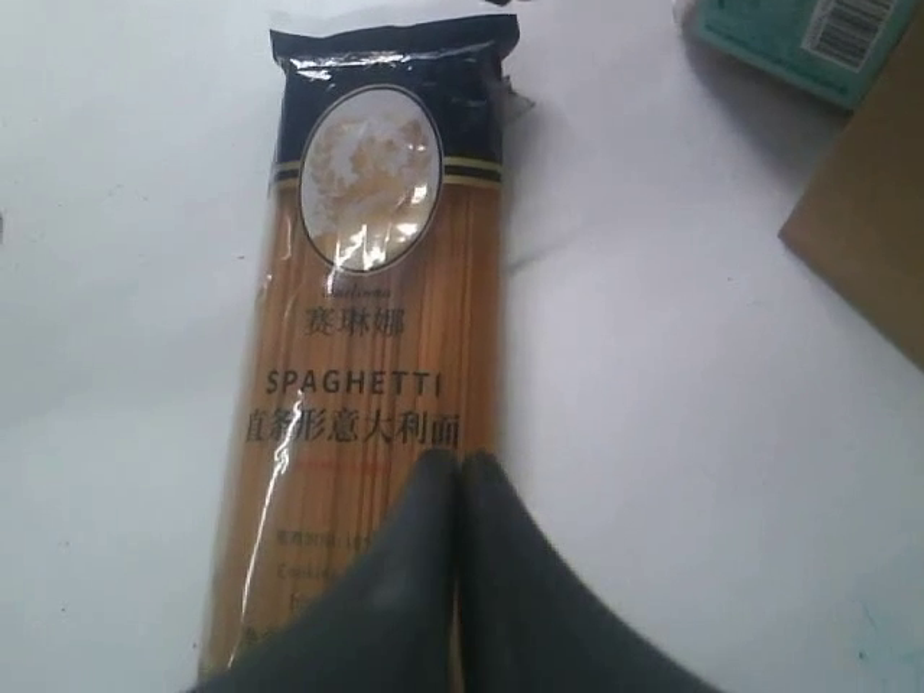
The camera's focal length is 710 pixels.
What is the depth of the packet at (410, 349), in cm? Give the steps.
Real span ≈ 8.4 cm
Edges: (255, 332), (499, 359)
Span in pixels = sqrt((499 - 255)^2 + (359 - 332)^2) = 245 px
Distance = focal length * real span / span in pixels = 710 * 8.4 / 245 = 24.3 cm
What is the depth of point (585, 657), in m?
0.065
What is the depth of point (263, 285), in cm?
25.3
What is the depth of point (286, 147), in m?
0.264
